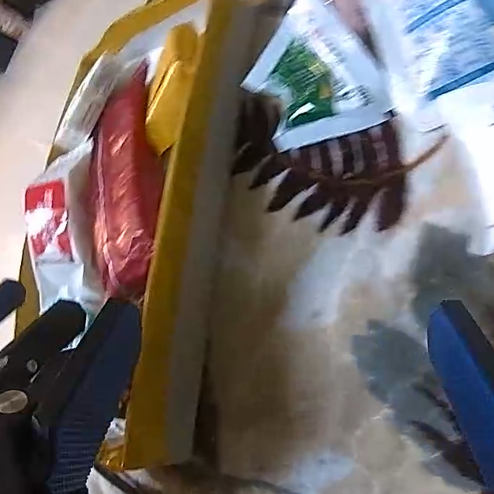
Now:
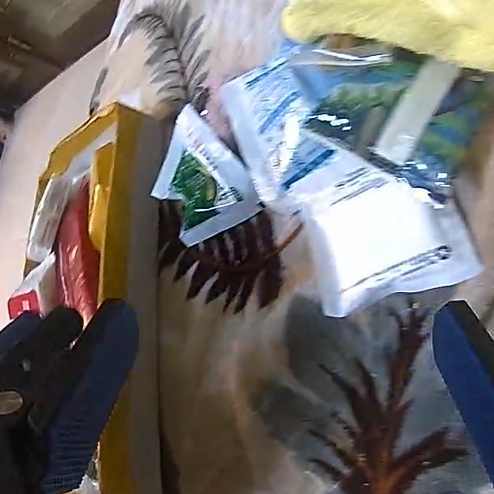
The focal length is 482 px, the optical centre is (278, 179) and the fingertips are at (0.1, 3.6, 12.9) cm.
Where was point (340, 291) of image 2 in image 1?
[489, 226]
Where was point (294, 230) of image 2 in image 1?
[429, 149]
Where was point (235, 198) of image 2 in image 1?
[362, 100]
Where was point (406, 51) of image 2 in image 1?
out of view
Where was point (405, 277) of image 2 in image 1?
out of view
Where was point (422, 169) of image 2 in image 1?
out of view
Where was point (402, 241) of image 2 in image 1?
out of view
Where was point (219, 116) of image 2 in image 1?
[352, 6]
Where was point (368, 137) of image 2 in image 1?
out of view
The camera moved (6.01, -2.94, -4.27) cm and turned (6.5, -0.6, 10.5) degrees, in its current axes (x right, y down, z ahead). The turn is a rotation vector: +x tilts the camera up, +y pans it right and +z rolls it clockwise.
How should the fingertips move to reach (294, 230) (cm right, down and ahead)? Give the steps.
In image 1: (429, 149)
Lens distortion: small
Without the rotation = (429, 149) rotated by (-6.5, 0.6, -10.5) degrees = (431, 176)
Shift in x = 431 - 294 = 137 px
Pixels from centre = 431 - 278 = 153 px
Depth = (focal length · move right - pixels from centre · move ahead) / shift = (482 · 6.01 - 153 · (-4.27)) / 137 = (2896.82 - (-653.31)) / 137 = 3550.13 / 137 = 25.9 cm
Right of the camera = (x - centre x) · depth / focal length = (294 - 278) · 25.9 / 482 = 0.9 cm
Down from the camera = (y - centre y) · depth / focal length = (230 - 179) · 25.9 / 482 = 2.7 cm
From the fingertips = (right, down, depth) - fingertips = (0.9, 2.7, 25.9) - (0.1, 3.6, 12.9) = (0.8, -0.9, 13.0) cm
Between the fingers? no
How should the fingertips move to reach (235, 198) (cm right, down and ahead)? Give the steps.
In image 1: (362, 100)
Lens distortion: small
Without the rotation = (362, 100) rotated by (-6.5, 0.6, -10.5) degrees = (355, 141)
Shift in x = 355 - 235 = 120 px
Pixels from centre = 355 - 278 = 77 px
Depth = (focal length · move right - pixels from centre · move ahead) / shift = (482 · 6.01 - 77 · (-4.27)) / 120 = (2896.82 - (-328.79)) / 120 = 3225.61 / 120 = 26.9 cm
Right of the camera = (x - centre x) · depth / focal length = (235 - 278) · 26.9 / 482 = -2.4 cm
Down from the camera = (y - centre y) · depth / focal length = (198 - 179) · 26.9 / 482 = 1.1 cm
From the fingertips = (right, down, depth) - fingertips = (-2.4, 1.1, 26.9) - (0.1, 3.6, 12.9) = (-2.5, -2.5, 14.0) cm
Between the fingers? no
